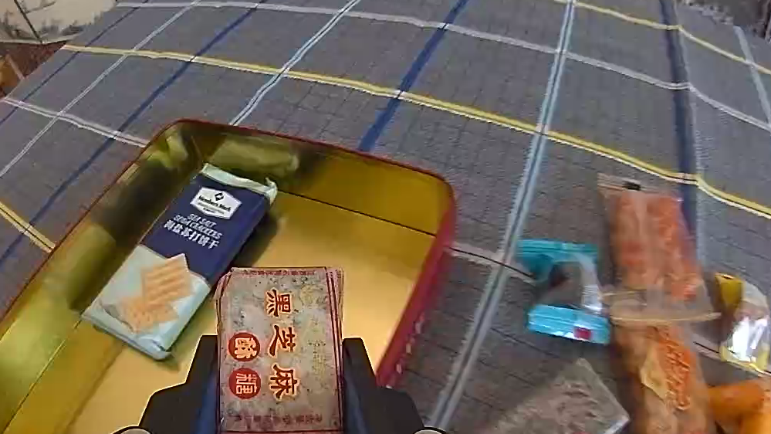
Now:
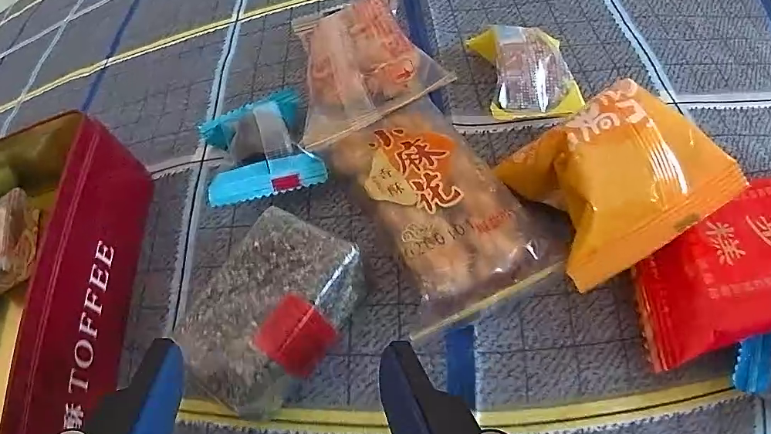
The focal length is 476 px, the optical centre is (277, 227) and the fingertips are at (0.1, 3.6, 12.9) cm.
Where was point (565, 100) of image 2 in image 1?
[758, 358]
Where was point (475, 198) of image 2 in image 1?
[695, 411]
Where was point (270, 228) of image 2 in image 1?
[579, 377]
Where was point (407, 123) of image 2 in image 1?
[672, 330]
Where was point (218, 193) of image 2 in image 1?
[536, 320]
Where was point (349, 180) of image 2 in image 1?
[621, 353]
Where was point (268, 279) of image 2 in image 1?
[570, 417]
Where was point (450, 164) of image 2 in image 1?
[689, 379]
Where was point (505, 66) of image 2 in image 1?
[739, 317]
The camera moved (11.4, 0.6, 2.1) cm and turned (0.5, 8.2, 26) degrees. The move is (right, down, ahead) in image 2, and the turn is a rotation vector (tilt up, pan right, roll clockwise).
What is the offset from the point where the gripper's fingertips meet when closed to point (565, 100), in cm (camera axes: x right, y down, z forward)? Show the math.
In image 1: (758, 358)
Lens distortion: too large to triangulate
Estimated depth: about 14.4 cm
Right of the camera: about 10.4 cm
Down from the camera: about -4.6 cm
Offset = (right, down, depth) - fingertips = (10.4, -4.6, 14.4) - (0.1, 3.6, 12.9) = (10.3, -8.2, 1.5) cm
Between the fingers? no
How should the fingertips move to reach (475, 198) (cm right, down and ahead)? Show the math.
In image 1: (695, 411)
Lens distortion: too large to triangulate
Estimated depth: about 13.4 cm
Right of the camera: about 6.0 cm
Down from the camera: about -0.9 cm
Offset = (right, down, depth) - fingertips = (6.0, -0.9, 13.4) - (0.1, 3.6, 12.9) = (5.9, -4.5, 0.5) cm
Between the fingers? no
